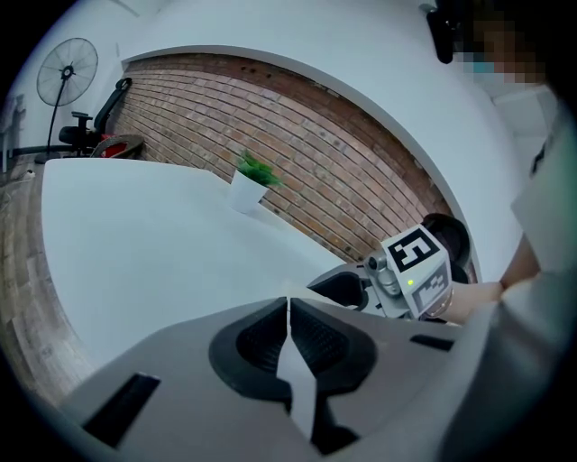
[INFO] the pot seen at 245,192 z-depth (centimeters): 34.7
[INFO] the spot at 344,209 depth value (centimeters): 70.3
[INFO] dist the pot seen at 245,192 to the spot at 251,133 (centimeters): 51.3
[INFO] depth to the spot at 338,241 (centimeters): 75.5
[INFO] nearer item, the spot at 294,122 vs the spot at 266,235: spot at 266,235
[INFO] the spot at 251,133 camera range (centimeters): 62.9
